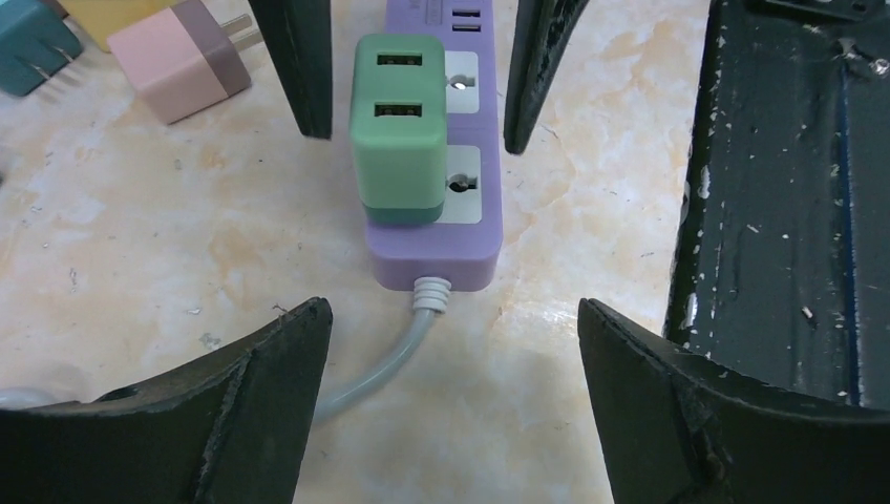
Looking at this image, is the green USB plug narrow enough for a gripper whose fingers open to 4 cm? yes
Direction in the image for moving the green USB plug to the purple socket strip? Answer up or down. down
